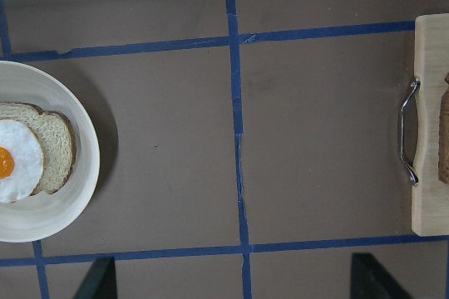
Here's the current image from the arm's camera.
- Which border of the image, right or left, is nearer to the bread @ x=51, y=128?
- left
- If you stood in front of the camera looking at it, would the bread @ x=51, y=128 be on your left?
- no
